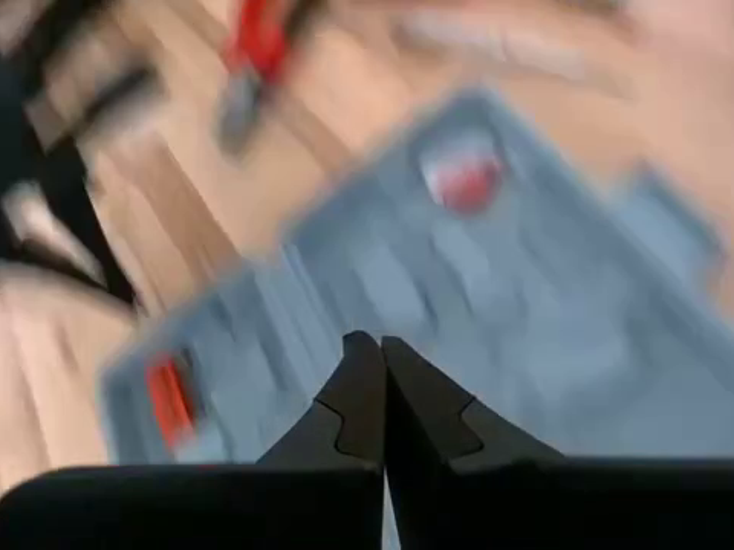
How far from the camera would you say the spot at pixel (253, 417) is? approx. 23.1 cm
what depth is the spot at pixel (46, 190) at approx. 20.9 cm
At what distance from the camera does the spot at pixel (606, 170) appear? approx. 20.9 cm
